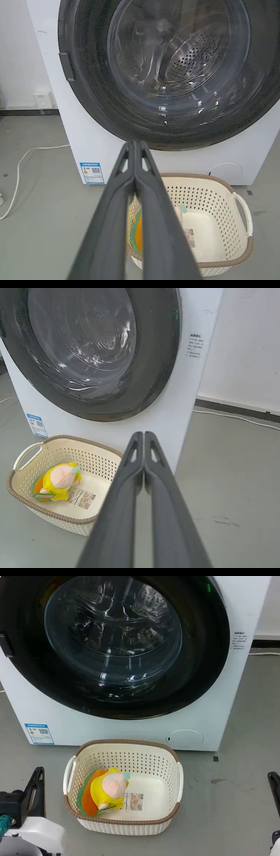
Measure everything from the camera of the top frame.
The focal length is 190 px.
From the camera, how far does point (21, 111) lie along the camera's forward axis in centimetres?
121.1

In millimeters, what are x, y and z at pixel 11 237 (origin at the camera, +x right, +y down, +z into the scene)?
(-412, 314, 608)

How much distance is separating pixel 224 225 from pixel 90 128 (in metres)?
0.469

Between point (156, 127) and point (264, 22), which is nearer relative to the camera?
point (264, 22)

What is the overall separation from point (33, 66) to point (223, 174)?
41.96 inches

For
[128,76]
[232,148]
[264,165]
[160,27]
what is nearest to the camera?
[160,27]

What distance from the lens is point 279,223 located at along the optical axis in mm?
599

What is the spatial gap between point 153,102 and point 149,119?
0.197 feet

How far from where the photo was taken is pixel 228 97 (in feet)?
1.462

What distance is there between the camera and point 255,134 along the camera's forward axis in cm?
53.7

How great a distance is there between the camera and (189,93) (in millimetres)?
504

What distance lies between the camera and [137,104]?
0.503 metres

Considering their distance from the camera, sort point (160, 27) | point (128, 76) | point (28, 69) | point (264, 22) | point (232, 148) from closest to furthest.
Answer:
point (264, 22)
point (160, 27)
point (128, 76)
point (232, 148)
point (28, 69)

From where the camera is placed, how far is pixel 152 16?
40.3 centimetres

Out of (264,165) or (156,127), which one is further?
(264,165)

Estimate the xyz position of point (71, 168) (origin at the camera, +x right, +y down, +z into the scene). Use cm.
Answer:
(-29.4, 12.5, 82.5)

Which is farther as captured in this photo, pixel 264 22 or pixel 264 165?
pixel 264 165

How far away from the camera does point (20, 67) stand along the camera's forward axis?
1023mm

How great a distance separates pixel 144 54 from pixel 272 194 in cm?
65.1

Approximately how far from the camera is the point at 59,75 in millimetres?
453

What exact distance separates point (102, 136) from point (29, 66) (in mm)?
770

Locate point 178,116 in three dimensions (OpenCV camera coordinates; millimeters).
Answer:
(98, -62, 496)

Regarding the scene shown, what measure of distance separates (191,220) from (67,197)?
0.442 m
